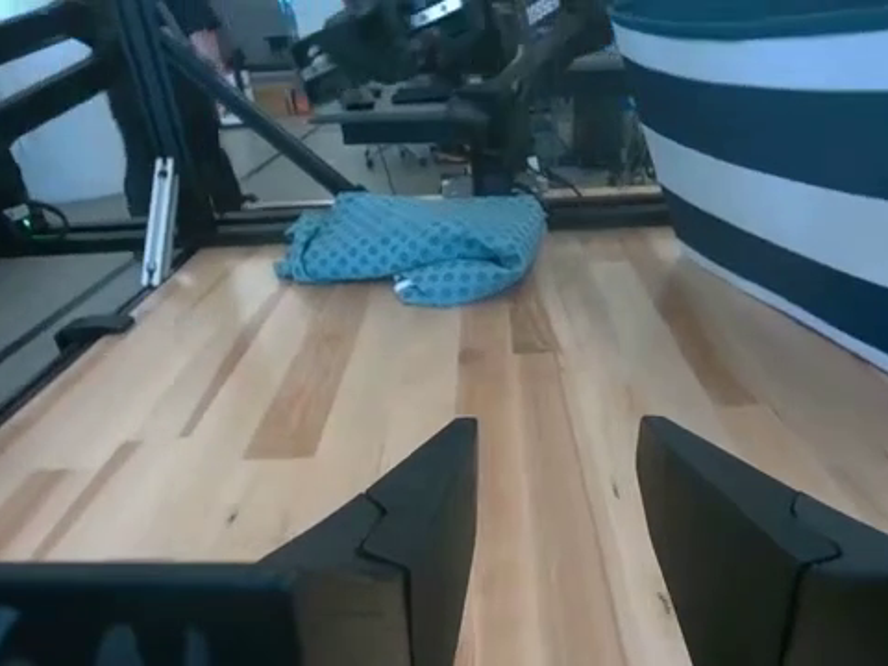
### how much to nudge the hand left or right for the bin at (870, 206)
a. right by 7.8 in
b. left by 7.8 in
a.

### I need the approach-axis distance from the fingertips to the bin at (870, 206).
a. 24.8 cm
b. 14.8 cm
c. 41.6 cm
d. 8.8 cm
a.

